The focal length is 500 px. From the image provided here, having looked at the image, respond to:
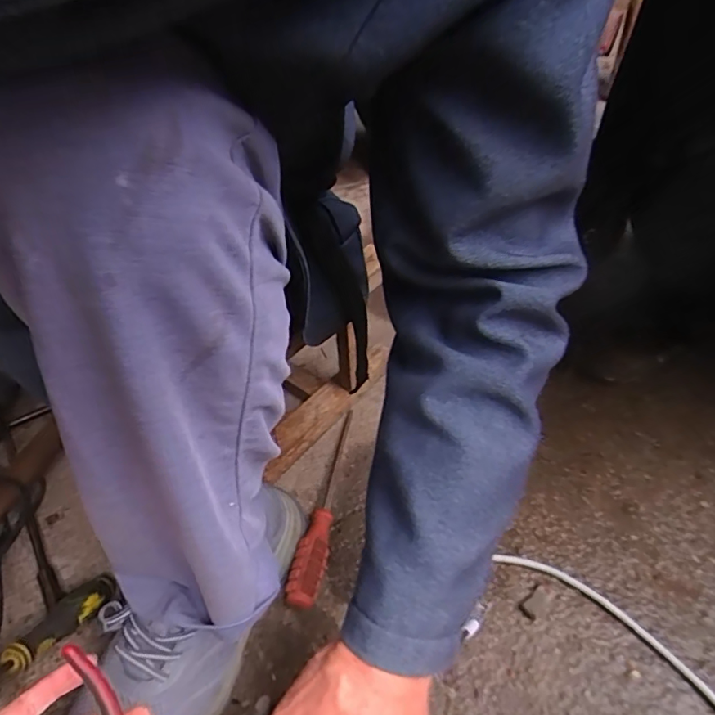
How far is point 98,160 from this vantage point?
0.15 meters

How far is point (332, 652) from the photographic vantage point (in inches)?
10.95

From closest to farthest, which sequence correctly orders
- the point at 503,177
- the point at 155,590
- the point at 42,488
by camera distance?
the point at 503,177
the point at 155,590
the point at 42,488

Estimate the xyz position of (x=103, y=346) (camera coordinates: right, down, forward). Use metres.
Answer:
(-0.090, -0.004, 0.177)

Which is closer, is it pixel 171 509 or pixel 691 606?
pixel 171 509

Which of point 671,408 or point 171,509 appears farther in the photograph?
point 671,408

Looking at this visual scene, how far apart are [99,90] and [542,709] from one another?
498mm

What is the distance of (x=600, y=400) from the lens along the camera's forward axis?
63.8cm

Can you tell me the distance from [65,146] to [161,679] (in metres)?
0.38

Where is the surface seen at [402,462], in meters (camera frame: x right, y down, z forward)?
(0.026, 0.061, 0.290)

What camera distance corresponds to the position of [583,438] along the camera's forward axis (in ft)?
1.98

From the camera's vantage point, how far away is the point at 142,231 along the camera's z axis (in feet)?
0.53

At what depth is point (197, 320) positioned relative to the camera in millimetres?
192

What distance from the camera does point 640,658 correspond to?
42.8cm

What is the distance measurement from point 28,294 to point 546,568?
0.49 metres

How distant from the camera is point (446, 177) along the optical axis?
0.23 metres

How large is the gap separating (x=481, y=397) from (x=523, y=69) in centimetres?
16.0

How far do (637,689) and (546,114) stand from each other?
45.4 cm

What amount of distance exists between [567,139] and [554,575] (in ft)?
1.35

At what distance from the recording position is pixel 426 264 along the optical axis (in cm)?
27.5

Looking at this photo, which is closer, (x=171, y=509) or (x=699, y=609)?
(x=171, y=509)

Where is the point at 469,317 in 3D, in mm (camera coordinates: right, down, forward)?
(63, -23, 283)

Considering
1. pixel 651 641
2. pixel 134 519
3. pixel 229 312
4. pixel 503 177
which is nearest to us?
pixel 229 312
